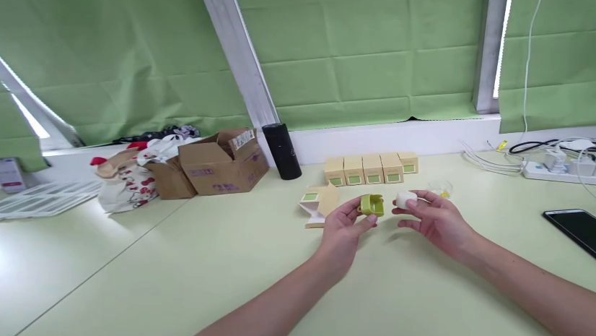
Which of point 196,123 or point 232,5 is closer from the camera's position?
point 232,5

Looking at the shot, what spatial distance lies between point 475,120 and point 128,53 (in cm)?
115.7

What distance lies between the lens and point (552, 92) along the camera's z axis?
0.51m

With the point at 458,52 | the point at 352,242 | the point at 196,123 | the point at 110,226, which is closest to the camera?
the point at 352,242

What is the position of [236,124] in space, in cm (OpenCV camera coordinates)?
(-22.0, -21.9, 91.9)

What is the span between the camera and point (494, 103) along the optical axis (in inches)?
23.90

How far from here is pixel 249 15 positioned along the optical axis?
2.014 ft

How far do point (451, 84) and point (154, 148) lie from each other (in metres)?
0.96

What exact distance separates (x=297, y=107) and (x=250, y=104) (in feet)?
0.49

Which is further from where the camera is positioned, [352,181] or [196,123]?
[196,123]

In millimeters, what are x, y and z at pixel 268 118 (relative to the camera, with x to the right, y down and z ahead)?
(-98, -223, 815)

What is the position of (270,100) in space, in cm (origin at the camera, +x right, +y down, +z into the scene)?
(-9.3, -30.0, 78.7)

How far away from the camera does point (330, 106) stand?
781 millimetres

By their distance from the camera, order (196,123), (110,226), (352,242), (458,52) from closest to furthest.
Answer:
1. (352,242)
2. (458,52)
3. (110,226)
4. (196,123)

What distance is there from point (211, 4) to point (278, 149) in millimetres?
548

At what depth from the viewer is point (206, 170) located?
2.333 feet

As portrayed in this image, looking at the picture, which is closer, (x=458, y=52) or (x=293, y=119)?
(x=458, y=52)

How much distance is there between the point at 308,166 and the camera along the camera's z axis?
0.81 meters

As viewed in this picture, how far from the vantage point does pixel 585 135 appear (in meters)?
0.54

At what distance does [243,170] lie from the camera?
707mm

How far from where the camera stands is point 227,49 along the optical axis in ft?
2.29

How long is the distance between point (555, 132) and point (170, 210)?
47.91 inches

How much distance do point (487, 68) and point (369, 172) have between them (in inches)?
22.75
